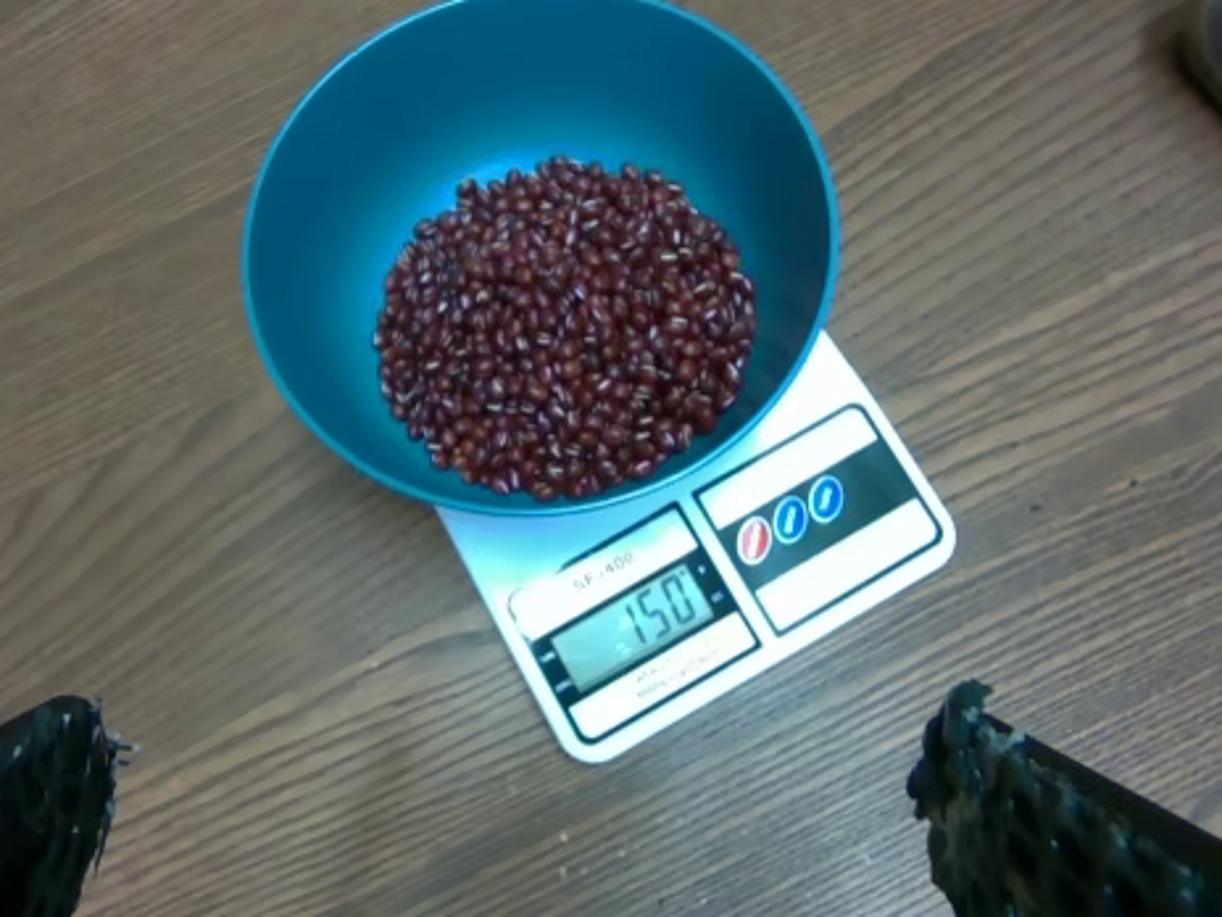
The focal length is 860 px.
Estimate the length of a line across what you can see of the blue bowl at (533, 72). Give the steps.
Actual size ≈ 16.6 cm
Edge pixels: (243, 249), (836, 249)
Size in pixels = 836 - 243 = 593 px
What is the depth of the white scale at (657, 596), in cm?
29.5
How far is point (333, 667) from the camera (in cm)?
30.9
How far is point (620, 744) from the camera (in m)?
0.280
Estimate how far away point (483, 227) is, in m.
0.304
